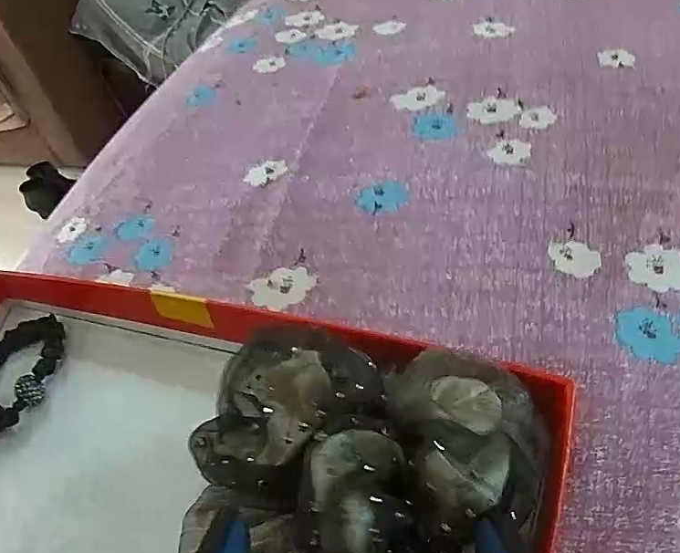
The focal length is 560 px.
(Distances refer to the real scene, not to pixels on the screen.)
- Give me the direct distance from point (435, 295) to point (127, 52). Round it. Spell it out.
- one hundred forty-five centimetres
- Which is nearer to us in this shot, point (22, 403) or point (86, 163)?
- point (22, 403)
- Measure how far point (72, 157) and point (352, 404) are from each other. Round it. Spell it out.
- one hundred eighty-seven centimetres
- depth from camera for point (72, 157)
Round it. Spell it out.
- one hundred seventy-two centimetres
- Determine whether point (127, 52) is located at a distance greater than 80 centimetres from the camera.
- yes
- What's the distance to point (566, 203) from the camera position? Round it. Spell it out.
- twenty-two centimetres
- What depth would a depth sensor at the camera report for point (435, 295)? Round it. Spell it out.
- twenty-one centimetres
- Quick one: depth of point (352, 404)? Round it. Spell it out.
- thirteen centimetres
